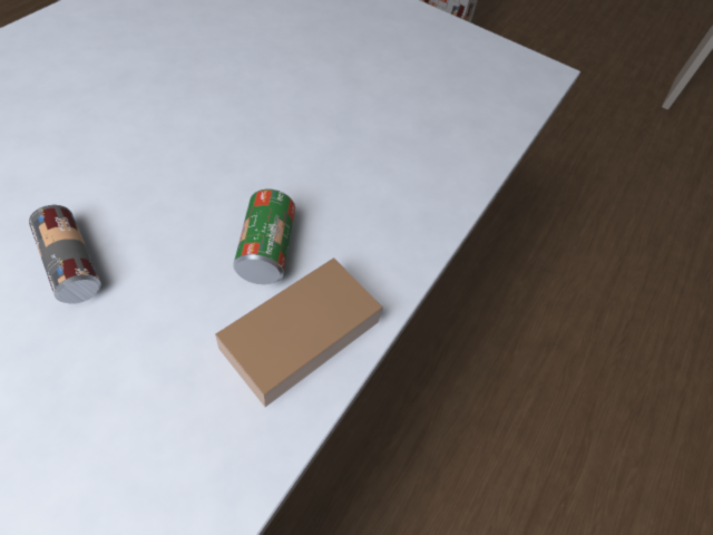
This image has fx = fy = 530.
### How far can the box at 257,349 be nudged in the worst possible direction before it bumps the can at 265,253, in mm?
25 mm.

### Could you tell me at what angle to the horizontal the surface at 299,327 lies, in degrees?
0 degrees.

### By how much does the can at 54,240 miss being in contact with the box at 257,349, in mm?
170 mm.

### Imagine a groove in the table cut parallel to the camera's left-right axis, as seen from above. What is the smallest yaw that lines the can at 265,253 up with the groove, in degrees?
86 degrees.

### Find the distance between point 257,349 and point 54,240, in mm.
297 mm.

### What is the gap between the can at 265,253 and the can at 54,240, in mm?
165 mm.

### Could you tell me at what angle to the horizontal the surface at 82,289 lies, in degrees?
90 degrees.

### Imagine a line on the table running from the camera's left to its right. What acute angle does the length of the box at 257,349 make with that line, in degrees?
42 degrees.

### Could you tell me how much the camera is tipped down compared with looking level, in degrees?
55 degrees.

